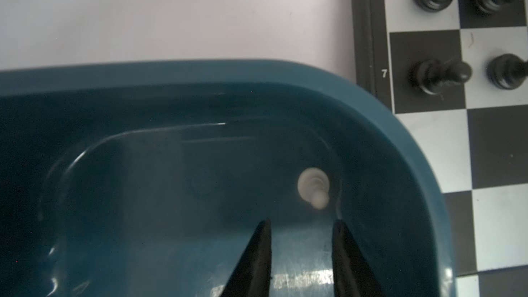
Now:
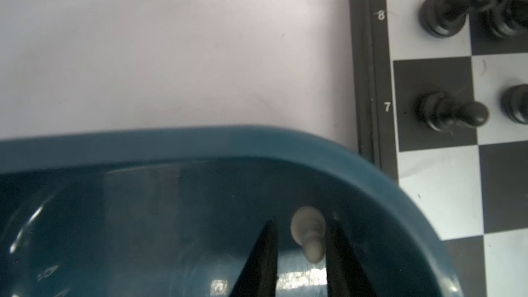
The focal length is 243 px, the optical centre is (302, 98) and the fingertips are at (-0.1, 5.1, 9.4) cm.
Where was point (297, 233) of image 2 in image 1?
[303, 189]
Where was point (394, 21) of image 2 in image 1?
out of view
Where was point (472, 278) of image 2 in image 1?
[461, 229]
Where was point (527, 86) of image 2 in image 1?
[510, 55]
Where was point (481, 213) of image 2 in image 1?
[469, 170]
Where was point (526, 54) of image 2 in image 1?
[509, 28]
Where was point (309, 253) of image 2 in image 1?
[315, 201]
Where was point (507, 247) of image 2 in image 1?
[494, 201]
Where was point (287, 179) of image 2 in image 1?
[294, 142]
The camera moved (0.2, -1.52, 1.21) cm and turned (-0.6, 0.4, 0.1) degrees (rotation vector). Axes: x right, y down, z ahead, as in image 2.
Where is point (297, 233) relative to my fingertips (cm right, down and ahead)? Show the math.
Same point in image 1: (303, 189)
Lens distortion: small
Corrected for the turn = (303, 189) rotated by (0.6, -0.4, -0.1) degrees = (301, 186)
Disparity in y = 186 - 233 = -47 px
Pixels from centre = 186 - 98 = 88 px
Depth = (focal length × move down - pixels from centre × move ahead) / disparity = (243 × (-1.52) - 88 × 1.21) / (-47) = (-369.36 - 106.48) / (-47) = -475.84 / (-47) = 10.1 cm
Right of the camera ≈ -0.2 cm
Down from the camera ≈ 5.3 cm
Offset = (right, down, depth) - fingertips = (-0.2, 5.3, 10.1) - (-0.1, 5.1, 9.4) = (-0.1, 0.2, 0.7) cm
Would the fingertips close on that exact spot? maybe
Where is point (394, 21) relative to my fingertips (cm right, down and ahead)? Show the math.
Same point in image 1: out of view, so can't triangulate
Depth ≈ 10.1 cm
Right of the camera ≈ 3.8 cm
Down from the camera ≈ -3.0 cm
Offset = (right, down, depth) - fingertips = (3.8, -3.0, 10.1) - (-0.1, 5.1, 9.4) = (3.9, -8.1, 0.7) cm
Would the fingertips close on that exact spot? no
